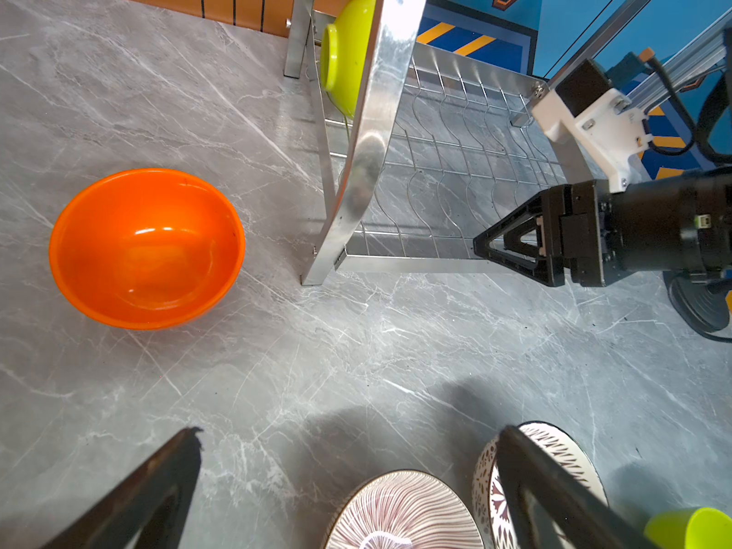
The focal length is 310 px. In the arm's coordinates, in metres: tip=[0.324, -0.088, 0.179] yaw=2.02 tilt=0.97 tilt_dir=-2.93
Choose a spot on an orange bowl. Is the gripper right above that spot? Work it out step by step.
Orange bowl: pixel (148, 235)
Spot straight below the gripper: (280, 436)
Offset right in the picture: about -0.115 m
Offset up in the picture: about 0.127 m
Picture right, in the arm's axes = (cos(yaw), sin(yaw)) = (cos(2.02), sin(2.02)) = (-0.434, 0.901)
Picture up, in the arm's axes = (-sin(yaw), cos(yaw)) = (-0.901, -0.434)
Move = offset right * picture right + offset up * picture up = -0.115 * (-0.434, 0.901) + 0.127 * (-0.901, -0.434) = (-0.065, -0.159) m
Target = tip + move = (0.324, -0.088) + (-0.065, -0.159) = (0.259, -0.247) m
Distance to move = sqrt((-0.065)^2 + (-0.159)^2) = 0.172 m
Lined up (within 0.02 m)? 0.172 >= 0.02, so no
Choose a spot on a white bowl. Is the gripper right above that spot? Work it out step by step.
White bowl: pixel (554, 441)
Spot straight below the gripper: (280, 436)
Offset right in the picture: about 0.216 m
Offset up in the picture: about -0.003 m
Picture right, in the arm's axes = (cos(yaw), sin(yaw)) = (cos(2.02), sin(2.02)) = (-0.434, 0.901)
Picture up, in the arm's axes = (-sin(yaw), cos(yaw)) = (-0.901, -0.434)
Move = offset right * picture right + offset up * picture up = 0.216 * (-0.434, 0.901) + (-0.003) * (-0.901, -0.434) = (-0.091, 0.196) m
Target = tip + move = (0.324, -0.088) + (-0.091, 0.196) = (0.233, 0.108) m
Distance to move = sqrt((-0.091)^2 + 0.196^2) = 0.216 m
Lined up (within 0.02 m)? 0.216 >= 0.02, so no
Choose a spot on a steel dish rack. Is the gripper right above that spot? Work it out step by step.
Steel dish rack: pixel (432, 166)
Spot straight below the gripper: (280, 436)
Offset right in the picture: about 0.168 m
Offset up in the picture: about 0.300 m
Picture right, in the arm's axes = (cos(yaw), sin(yaw)) = (cos(2.02), sin(2.02)) = (-0.434, 0.901)
Picture up, in the arm's axes = (-sin(yaw), cos(yaw)) = (-0.901, -0.434)
Move = offset right * picture right + offset up * picture up = 0.168 * (-0.434, 0.901) + 0.300 * (-0.901, -0.434) = (-0.343, 0.021) m
Target = tip + move = (0.324, -0.088) + (-0.343, 0.021) = (-0.019, -0.067) m
Distance to move = sqrt((-0.343)^2 + 0.021^2) = 0.344 m
Lined up (within 0.02 m)? 0.344 >= 0.02, so no
